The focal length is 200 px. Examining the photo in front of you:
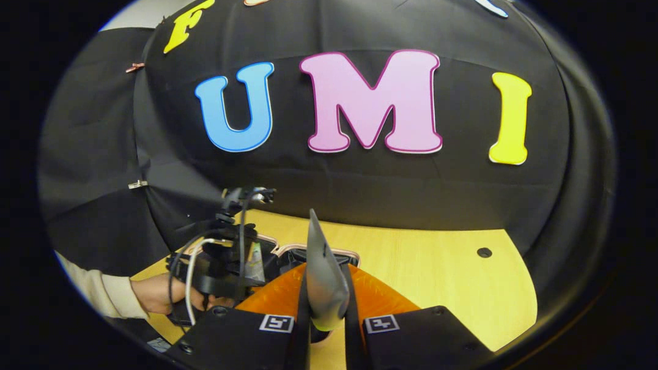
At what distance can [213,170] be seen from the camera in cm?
75.2

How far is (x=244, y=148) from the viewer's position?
0.621 meters

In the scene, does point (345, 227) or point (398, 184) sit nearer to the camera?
point (398, 184)

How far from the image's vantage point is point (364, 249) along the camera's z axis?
23.19 inches

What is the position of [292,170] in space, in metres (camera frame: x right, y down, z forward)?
(-0.122, -0.053, 0.641)

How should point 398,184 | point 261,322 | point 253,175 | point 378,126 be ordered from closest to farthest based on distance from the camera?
point 261,322 < point 378,126 < point 398,184 < point 253,175

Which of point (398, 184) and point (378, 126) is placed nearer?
point (378, 126)

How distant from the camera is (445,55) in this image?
334 mm

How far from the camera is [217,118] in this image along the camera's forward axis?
1.911ft

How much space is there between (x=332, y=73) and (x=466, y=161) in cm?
45.9

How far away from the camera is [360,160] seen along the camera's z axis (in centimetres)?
55.1

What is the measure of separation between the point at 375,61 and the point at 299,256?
0.631 meters

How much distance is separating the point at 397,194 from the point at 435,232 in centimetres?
23.8

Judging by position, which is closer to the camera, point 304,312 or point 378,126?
point 304,312

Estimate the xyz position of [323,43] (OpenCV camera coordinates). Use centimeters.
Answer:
(-1.2, -43.6, 40.3)

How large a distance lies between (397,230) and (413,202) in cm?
15.2

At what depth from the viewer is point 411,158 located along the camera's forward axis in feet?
1.649

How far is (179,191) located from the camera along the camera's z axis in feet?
2.302

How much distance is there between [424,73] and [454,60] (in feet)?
0.369

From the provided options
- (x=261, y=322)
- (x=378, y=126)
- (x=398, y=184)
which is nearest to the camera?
(x=261, y=322)

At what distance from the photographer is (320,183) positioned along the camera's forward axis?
0.637 metres

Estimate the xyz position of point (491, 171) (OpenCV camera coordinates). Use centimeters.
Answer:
(49.0, -4.1, 43.6)

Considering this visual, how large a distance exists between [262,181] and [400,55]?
653mm
